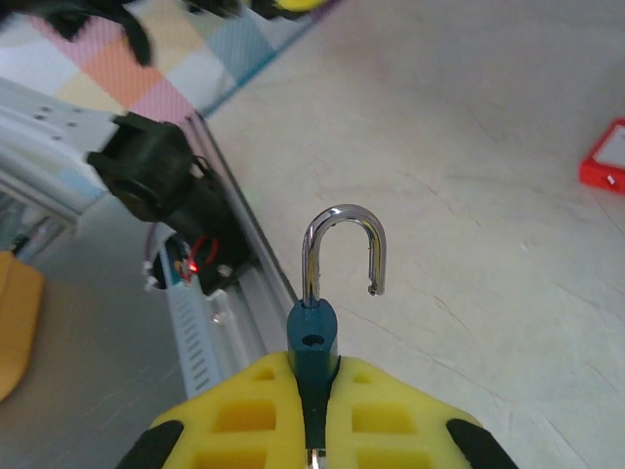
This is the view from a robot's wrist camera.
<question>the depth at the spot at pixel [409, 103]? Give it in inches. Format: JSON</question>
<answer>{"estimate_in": 16.0}</answer>
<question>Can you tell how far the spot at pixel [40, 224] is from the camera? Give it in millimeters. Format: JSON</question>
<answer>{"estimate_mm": 755}</answer>
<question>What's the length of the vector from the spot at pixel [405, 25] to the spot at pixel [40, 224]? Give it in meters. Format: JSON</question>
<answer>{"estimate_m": 0.750}</answer>
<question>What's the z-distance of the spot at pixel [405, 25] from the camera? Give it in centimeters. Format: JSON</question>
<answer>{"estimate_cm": 48.7}</answer>
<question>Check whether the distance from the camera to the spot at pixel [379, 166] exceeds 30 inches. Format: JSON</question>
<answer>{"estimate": false}</answer>
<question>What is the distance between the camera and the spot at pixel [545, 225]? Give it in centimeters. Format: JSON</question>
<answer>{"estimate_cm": 26.7}</answer>
